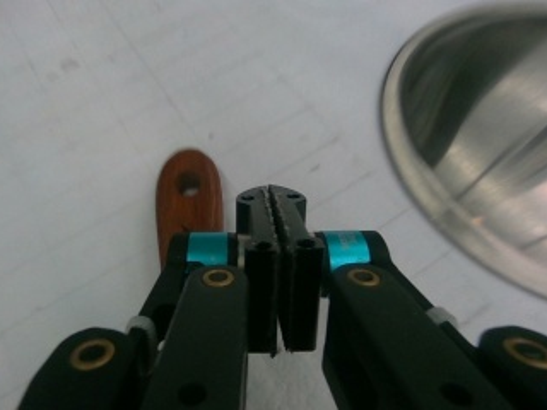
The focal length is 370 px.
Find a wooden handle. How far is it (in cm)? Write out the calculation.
Pixel: (190, 207)
Endpoints: (155, 209), (220, 204)
Apparent size = √((220 - 155)² + (209 - 204)²) = 65 px
Physical size ≈ 2.2 cm
Depth = focal length × physical size / apparent size = 370 × 2.2 / 65 = 12.5 cm
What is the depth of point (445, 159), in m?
0.141
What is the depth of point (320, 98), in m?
0.161
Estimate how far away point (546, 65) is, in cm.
15.7
